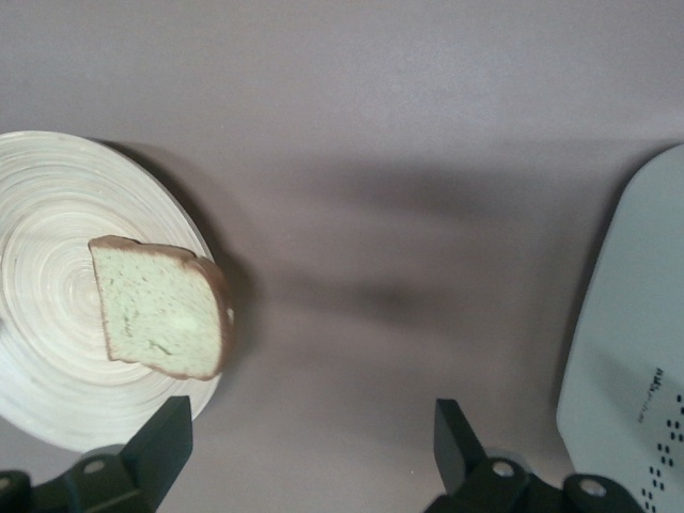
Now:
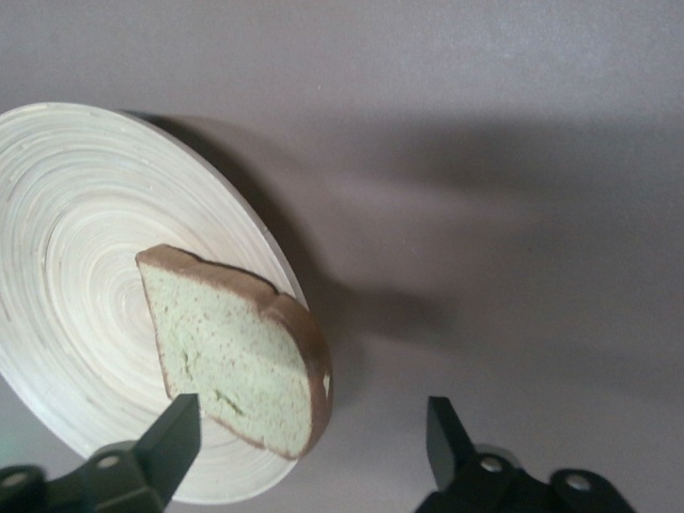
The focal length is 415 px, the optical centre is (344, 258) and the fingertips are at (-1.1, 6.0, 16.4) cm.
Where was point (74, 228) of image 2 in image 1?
[31, 229]
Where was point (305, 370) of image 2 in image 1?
[215, 301]
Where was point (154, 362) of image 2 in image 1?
[95, 338]
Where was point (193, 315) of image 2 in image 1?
[134, 280]
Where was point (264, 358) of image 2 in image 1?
[187, 301]
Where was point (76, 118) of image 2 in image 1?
[46, 141]
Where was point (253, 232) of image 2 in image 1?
[178, 216]
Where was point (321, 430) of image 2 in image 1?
[228, 349]
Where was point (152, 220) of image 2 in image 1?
[99, 217]
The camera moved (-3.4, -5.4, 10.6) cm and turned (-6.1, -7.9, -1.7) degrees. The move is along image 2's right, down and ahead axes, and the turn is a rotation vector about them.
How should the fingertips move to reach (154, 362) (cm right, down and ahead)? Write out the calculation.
Match in image 1: (95, 338)
Lens distortion: small
With the camera's turn undone = (95, 338) rotated by (6.1, 7.9, 1.7) degrees = (169, 283)
Shift in y = 283 − 362 = -79 px
Pixels from centre = 283 − 258 = 25 px
Depth = (focal length × move down − pixels from centre × move ahead) / shift = (415 × (-5.4) − 25 × 10.6) / (-79) = (-2241 − 265) / (-79) = -2506 / (-79) = 31.7 cm
Right of the camera ≈ -14.6 cm
Down from the camera ≈ 8.0 cm
Offset = (right, down, depth) − fingertips = (-14.6, 8.0, 31.7) − (-1.1, 6.0, 16.4) = (-13.5, 2.0, 15.3) cm
Would closing now pinch that exact spot? no
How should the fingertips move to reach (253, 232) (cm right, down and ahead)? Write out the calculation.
Match in image 1: (178, 216)
Lens distortion: small
With the camera's turn undone = (178, 216) rotated by (6.1, 7.9, 1.7) degrees = (241, 170)
Shift in y = 170 − 232 = -62 px
Pixels from centre = 170 − 258 = -88 px
Depth = (focal length × move down − pixels from centre × move ahead) / shift = (415 × (-5.4) − (-88) × 10.6) / (-62) = (-2241 − (-932.8)) / (-62) = -1308.2 / (-62) = 21.1 cm
Right of the camera = (x − centre x) × depth / focal length = (253 − 344) × 21.1 / 415 = -4.6 cm
Down from the camera = (y − centre y) × depth / focal length = (232 − 258) × 21.1 / 415 = -1.3 cm
Offset = (right, down, depth) − fingertips = (-4.6, -1.3, 21.1) − (-1.1, 6.0, 16.4) = (-3.5, -7.3, 4.7) cm
Would closing now pinch that exact spot? no
